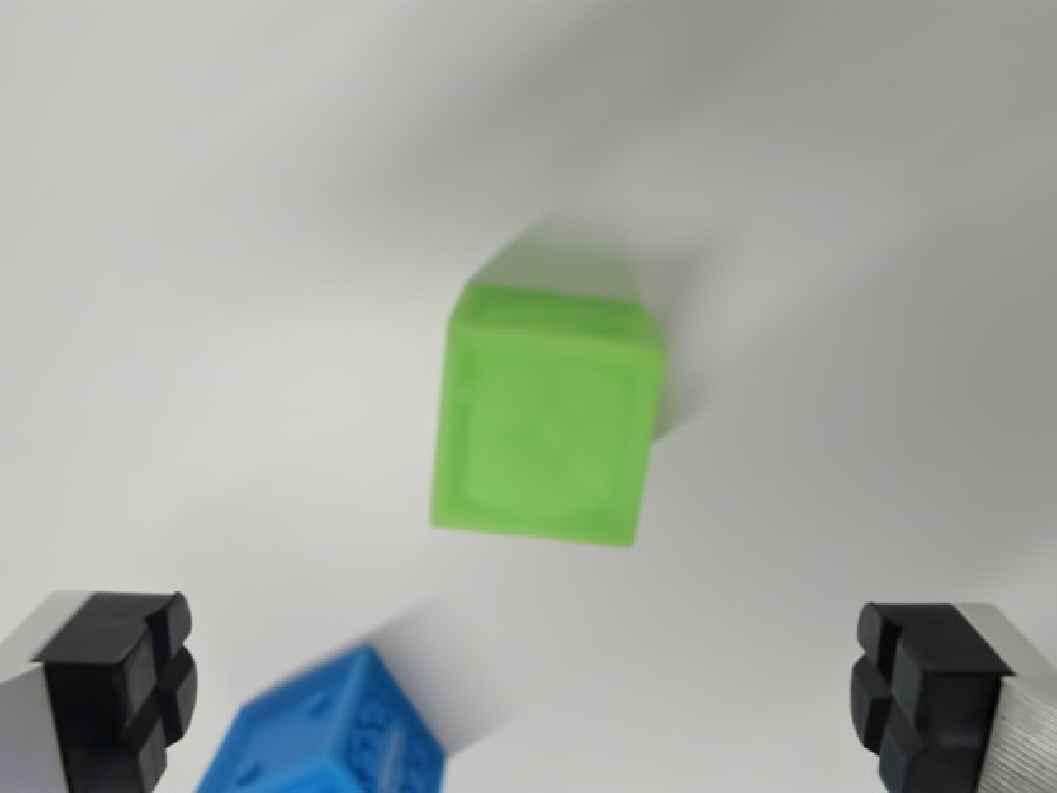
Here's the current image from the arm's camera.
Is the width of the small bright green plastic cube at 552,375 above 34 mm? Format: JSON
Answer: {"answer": true}
